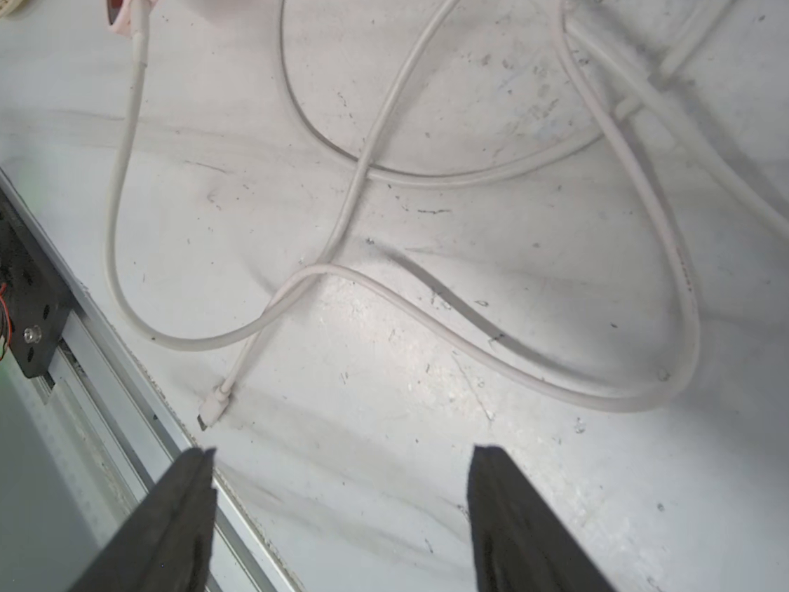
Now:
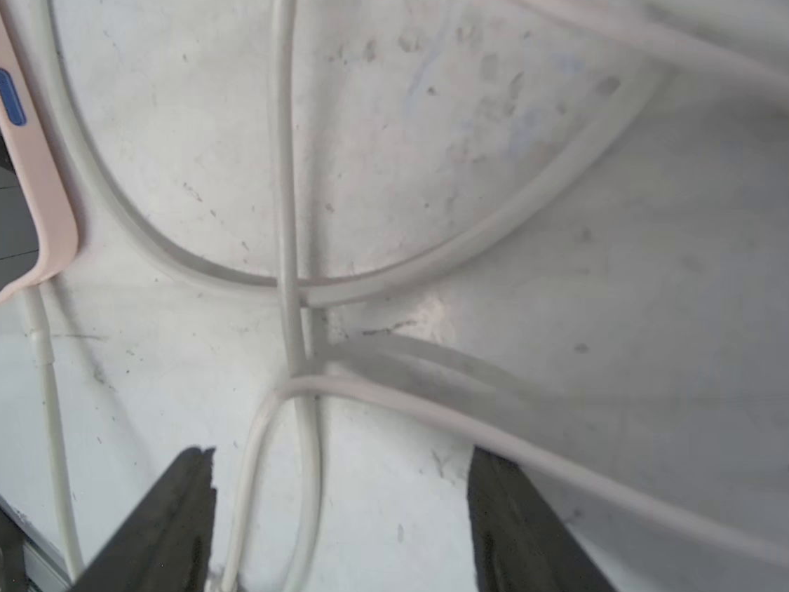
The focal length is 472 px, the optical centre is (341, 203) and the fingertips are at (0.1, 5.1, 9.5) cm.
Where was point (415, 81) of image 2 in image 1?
[503, 84]
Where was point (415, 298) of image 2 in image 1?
[456, 197]
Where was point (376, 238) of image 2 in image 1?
[449, 159]
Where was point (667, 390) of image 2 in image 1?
[570, 276]
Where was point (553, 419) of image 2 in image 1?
[507, 281]
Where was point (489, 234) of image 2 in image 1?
[512, 172]
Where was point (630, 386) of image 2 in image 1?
[553, 270]
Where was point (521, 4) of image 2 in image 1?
[570, 67]
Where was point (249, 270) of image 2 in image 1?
[358, 156]
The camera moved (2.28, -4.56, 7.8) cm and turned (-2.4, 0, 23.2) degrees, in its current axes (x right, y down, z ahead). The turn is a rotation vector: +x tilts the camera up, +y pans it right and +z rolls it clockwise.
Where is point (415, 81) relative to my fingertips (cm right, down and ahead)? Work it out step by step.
Match in image 1: (503, 84)
Lens distortion: small
With the camera's turn undone = (503, 84) rotated by (2.4, 0, -23.2) degrees = (440, 8)
Parallax in y = 8 − 81 = -73 px
Pixels from centre = 8 − 203 = -195 px
Depth = (focal length × move down − pixels from centre × move ahead) ÷ parallax = (472 × (-4.56) − (-195) × 7.8) ÷ (-73) = (-2152.32 − (-1521)) ÷ (-73) = -631.32 ÷ (-73) = 8.6 cm
Right of the camera = (x − centre x) × depth ÷ focal length = (415 − 341) × 8.6 ÷ 472 = 1.3 cm
Down from the camera = (y − centre y) × depth ÷ focal length = (81 − 203) × 8.6 ÷ 472 = -2.2 cm
Offset = (right, down, depth) − fingertips = (1.3, -2.2, 8.6) − (0.1, 5.1, 9.5) = (1.2, -7.3, -0.9) cm
Between the fingers? no
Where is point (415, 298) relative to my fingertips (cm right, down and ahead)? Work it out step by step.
Match in image 1: (456, 197)
Lens distortion: small
With the camera's turn undone = (456, 197) rotated by (2.4, 0, -23.2) degrees = (441, 133)
Parallax in y = 133 − 298 = -165 px
Pixels from centre = 133 − 203 = -70 px
Depth = (focal length × move down − pixels from centre × move ahead) ÷ parallax = (472 × (-4.56) − (-70) × 7.8) ÷ (-165) = (-2152.32 − (-546)) ÷ (-165) = -1606.32 ÷ (-165) = 9.7 cm
Right of the camera ≈ 1.5 cm
Down from the camera ≈ 1.8 cm
Offset = (right, down, depth) − fingertips = (1.5, 1.8, 9.7) − (0.1, 5.1, 9.5) = (1.4, -3.3, 0.2) cm
Between the fingers? no
